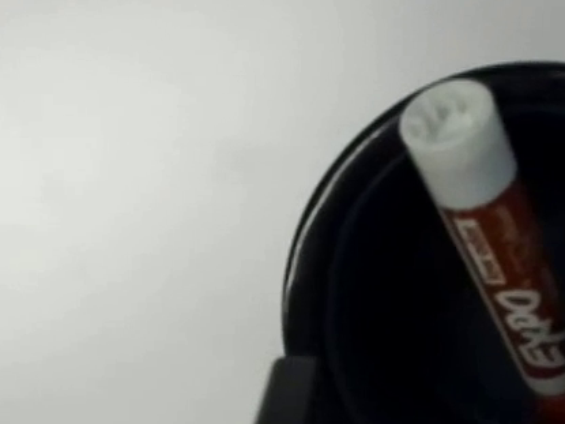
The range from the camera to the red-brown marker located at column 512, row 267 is 7.9 in.
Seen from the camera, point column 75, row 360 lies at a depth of 12.6 in.
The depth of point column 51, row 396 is 12.7 in.
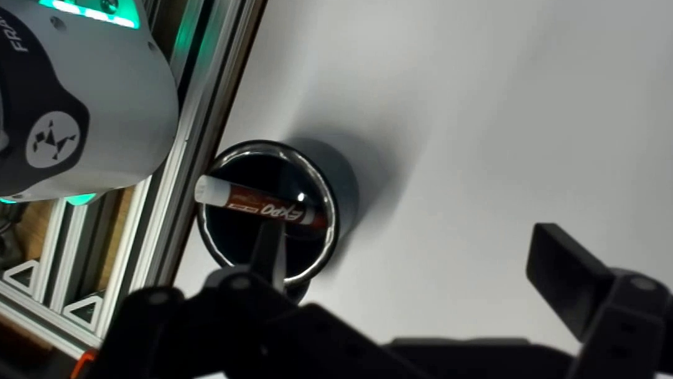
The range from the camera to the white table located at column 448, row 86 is 13.7 in.
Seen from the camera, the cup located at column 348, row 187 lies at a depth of 13.8 in.
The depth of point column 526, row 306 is 14.3 in.
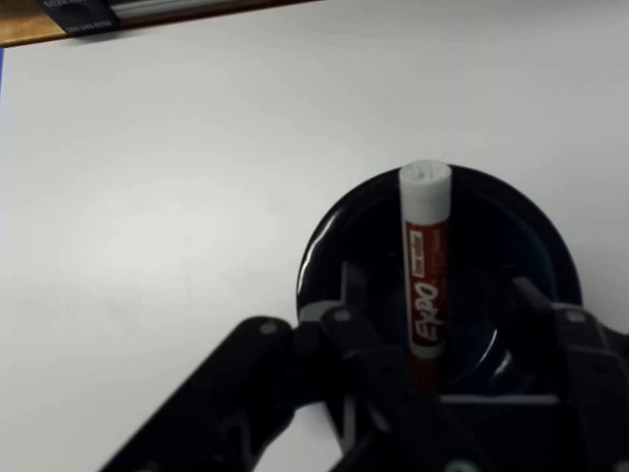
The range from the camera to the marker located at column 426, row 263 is 7.0 in.
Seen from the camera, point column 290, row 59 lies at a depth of 12.0 in.
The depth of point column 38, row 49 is 13.2 in.
